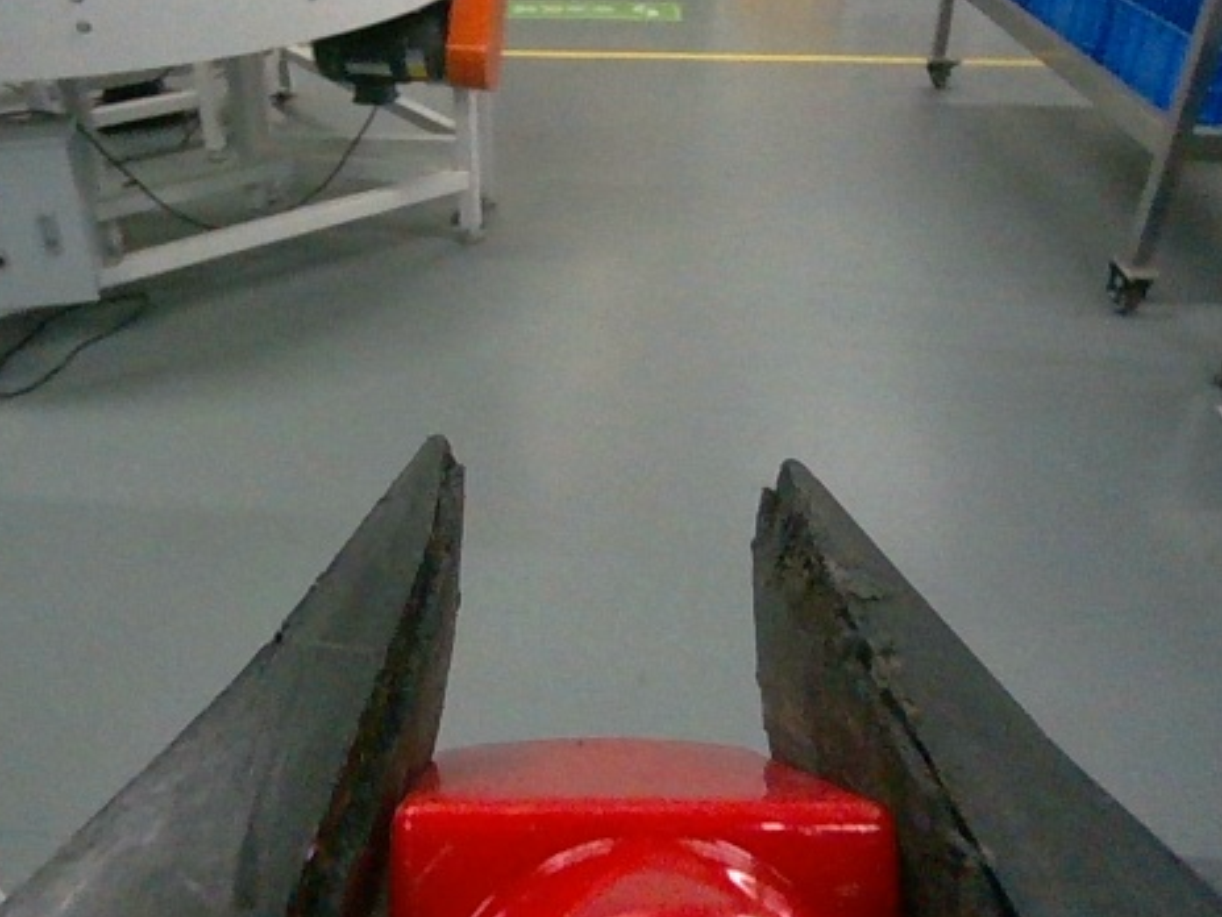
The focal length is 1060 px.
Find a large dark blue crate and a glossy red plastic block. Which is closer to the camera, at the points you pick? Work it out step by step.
Large dark blue crate: at (1149, 46), depth ≈ 211.9 cm
Glossy red plastic block: at (570, 836), depth ≈ 6.5 cm
Depths: 6.5 < 211.9
Answer: glossy red plastic block
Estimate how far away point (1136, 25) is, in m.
2.163
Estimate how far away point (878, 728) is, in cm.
6.9
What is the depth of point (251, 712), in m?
0.066
